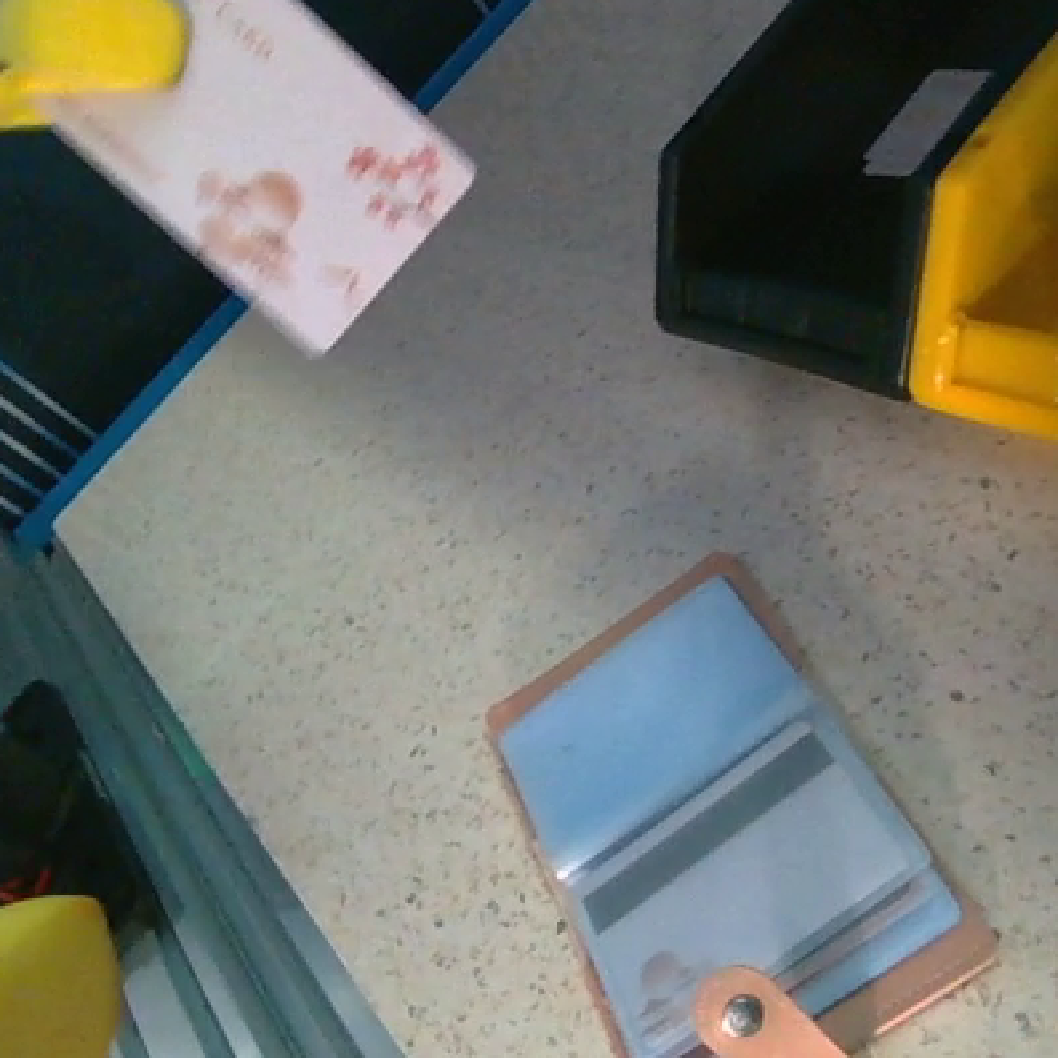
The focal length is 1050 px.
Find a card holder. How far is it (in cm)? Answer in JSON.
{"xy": [718, 838], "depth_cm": 29.9}
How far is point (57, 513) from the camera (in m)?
0.70
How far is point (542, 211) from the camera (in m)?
0.57
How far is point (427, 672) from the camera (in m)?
0.42
